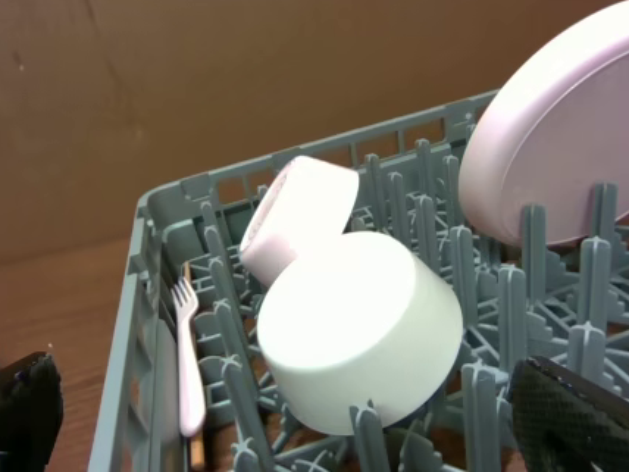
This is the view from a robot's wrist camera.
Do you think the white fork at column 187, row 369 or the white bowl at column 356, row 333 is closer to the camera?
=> the white bowl
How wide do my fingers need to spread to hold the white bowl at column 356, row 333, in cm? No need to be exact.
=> 11 centimetres
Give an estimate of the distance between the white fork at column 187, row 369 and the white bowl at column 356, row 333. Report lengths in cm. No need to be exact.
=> 14 centimetres
